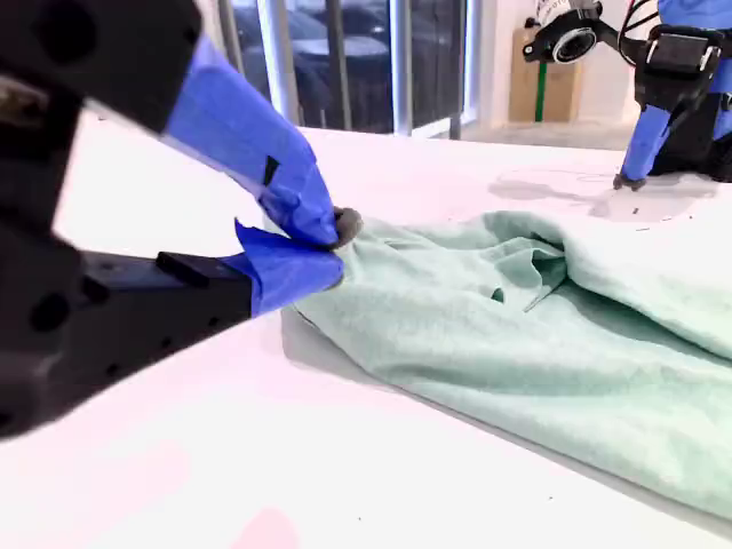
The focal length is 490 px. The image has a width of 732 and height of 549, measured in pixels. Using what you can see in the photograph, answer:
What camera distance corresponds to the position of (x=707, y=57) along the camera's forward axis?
0.780ft

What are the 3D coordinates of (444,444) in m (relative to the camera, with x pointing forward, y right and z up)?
(0.131, 0.014, -0.052)

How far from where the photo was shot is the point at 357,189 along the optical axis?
13.91 inches

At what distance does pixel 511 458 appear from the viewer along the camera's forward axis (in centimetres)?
12.6

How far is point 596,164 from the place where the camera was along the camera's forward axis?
13.97 inches

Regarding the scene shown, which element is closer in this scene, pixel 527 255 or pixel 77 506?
pixel 77 506

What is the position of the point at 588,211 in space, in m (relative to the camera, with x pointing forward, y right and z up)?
(0.276, 0.109, 0.033)

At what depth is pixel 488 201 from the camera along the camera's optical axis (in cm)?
30.5

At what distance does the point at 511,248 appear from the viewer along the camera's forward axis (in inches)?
8.15

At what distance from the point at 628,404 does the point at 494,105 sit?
305.2cm

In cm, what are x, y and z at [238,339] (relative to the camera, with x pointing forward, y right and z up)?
(18.1, -5.6, -3.0)

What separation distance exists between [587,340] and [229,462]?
4.39 inches

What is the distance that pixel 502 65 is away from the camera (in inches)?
112.03

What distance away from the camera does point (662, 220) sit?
25.4cm

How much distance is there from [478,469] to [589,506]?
0.083ft

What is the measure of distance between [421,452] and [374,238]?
0.384ft

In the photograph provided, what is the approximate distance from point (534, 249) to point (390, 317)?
7.6 centimetres

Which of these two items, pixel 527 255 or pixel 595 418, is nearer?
pixel 595 418

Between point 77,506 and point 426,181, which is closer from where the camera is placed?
point 77,506

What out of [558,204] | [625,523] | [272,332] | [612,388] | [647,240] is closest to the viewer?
[625,523]

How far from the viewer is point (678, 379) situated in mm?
139

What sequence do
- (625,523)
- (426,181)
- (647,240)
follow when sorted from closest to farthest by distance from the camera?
1. (625,523)
2. (647,240)
3. (426,181)

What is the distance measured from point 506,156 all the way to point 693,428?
1.001 feet
